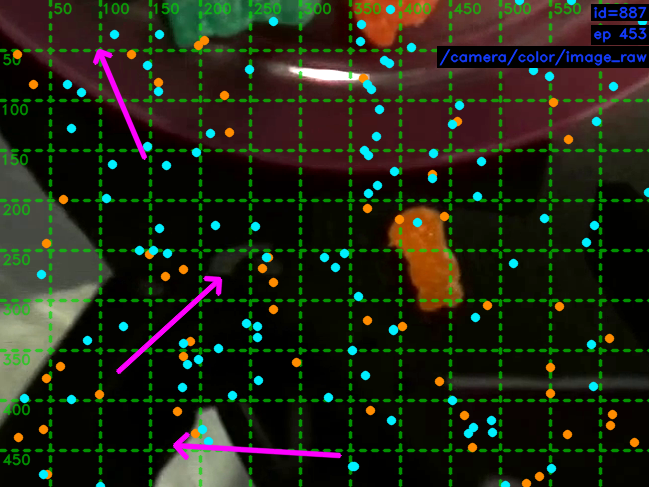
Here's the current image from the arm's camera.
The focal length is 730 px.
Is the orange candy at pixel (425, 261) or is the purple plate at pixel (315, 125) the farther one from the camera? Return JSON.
{"answer": "orange candy"}
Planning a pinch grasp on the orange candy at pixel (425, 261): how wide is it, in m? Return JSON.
{"answer_m": 0.012}
